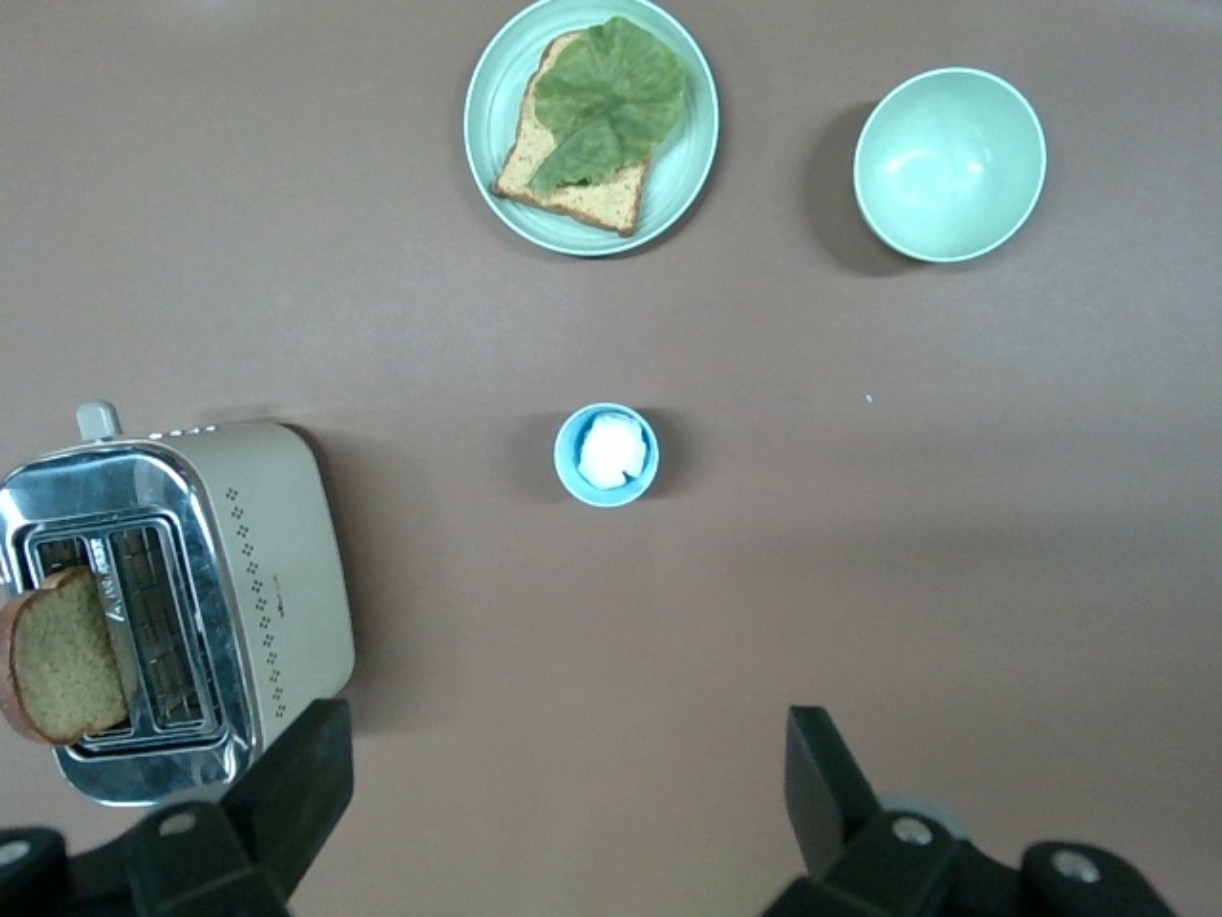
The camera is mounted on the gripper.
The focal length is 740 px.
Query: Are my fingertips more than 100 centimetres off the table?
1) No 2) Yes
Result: 1
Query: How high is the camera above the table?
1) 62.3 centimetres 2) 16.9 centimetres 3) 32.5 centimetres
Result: 1
